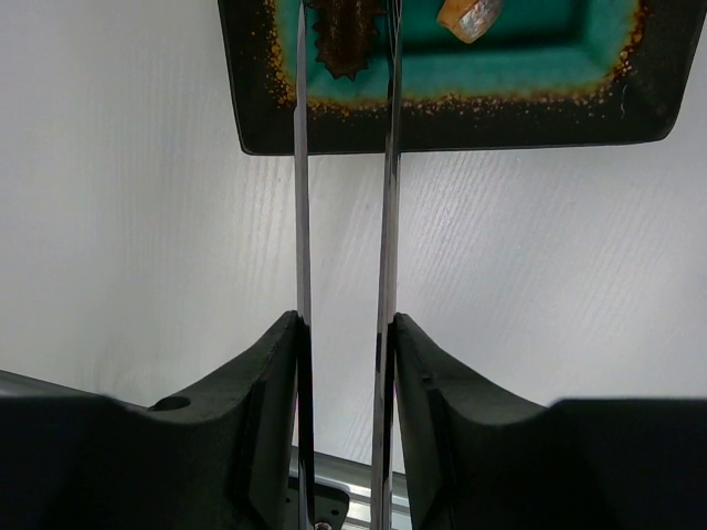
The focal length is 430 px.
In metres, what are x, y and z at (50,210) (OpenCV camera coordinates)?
(-0.189, -0.036, 0.264)

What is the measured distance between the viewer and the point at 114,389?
0.321 meters

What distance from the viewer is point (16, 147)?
0.249 meters

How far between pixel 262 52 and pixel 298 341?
0.475 feet

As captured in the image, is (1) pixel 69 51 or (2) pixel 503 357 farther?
(2) pixel 503 357

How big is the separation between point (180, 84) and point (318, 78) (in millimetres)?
78

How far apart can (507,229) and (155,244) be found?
21.3cm

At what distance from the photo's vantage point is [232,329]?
0.950ft

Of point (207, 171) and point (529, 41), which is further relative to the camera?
point (207, 171)

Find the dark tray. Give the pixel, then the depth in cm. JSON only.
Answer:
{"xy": [652, 77], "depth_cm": 19.1}

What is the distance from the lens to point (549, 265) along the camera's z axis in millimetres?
253

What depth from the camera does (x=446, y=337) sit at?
0.279 m

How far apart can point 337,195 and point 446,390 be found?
0.179 m

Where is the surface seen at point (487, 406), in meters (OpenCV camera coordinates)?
(0.022, 0.023, 0.070)

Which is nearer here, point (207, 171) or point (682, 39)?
point (682, 39)

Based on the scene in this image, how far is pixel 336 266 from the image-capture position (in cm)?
26.4

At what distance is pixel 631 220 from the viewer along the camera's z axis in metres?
0.238

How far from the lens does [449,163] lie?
233 millimetres
